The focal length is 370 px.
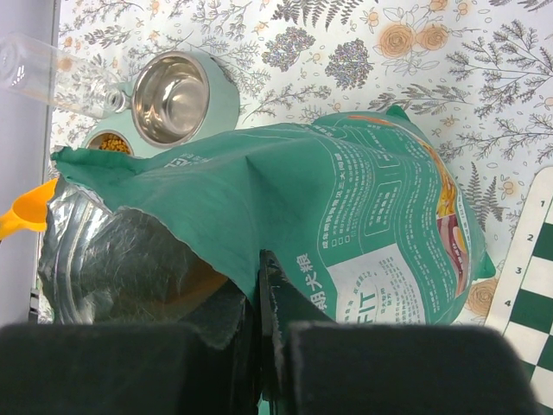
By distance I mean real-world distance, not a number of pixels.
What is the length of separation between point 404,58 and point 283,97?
157mm

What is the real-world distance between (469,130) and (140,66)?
493mm

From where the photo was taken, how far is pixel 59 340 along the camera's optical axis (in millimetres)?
32

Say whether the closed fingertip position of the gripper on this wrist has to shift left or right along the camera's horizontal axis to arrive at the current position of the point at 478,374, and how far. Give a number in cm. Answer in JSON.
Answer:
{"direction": "right", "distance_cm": 2.4}

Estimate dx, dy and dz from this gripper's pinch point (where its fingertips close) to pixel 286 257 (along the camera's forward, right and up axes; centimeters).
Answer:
(1.0, 1.1, -0.1)

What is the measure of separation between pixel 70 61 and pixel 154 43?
6.42 inches

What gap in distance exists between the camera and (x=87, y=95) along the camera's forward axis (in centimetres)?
49.6

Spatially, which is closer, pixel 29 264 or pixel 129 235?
pixel 129 235

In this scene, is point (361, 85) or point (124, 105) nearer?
point (361, 85)

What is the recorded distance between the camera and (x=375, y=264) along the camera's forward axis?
20.2 centimetres

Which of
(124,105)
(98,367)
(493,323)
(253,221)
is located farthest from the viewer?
(124,105)

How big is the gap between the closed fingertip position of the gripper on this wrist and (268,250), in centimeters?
0.5

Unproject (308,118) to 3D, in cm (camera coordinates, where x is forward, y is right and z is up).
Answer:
(49.7, 4.1, 11.8)

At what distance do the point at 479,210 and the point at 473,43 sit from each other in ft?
0.612

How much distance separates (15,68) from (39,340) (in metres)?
0.482

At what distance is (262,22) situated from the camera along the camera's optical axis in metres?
0.521

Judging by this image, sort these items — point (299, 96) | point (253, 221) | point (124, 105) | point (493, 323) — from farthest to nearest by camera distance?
point (124, 105) > point (299, 96) > point (493, 323) > point (253, 221)

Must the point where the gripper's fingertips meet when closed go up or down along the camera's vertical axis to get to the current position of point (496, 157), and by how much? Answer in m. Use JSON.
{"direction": "up", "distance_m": 0.074}

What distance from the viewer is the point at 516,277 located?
410mm

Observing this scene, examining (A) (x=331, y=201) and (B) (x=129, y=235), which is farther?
(A) (x=331, y=201)

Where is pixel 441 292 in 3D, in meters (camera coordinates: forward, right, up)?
(0.247, 0.108, -0.056)

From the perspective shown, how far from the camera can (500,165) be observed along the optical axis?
16.38 inches

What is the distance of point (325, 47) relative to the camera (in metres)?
0.488

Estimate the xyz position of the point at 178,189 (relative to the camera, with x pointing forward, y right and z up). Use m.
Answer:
(0.126, -0.034, 0.006)

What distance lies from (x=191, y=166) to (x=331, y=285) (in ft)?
0.281

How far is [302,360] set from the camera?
0.032 metres

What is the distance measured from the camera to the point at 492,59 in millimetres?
419
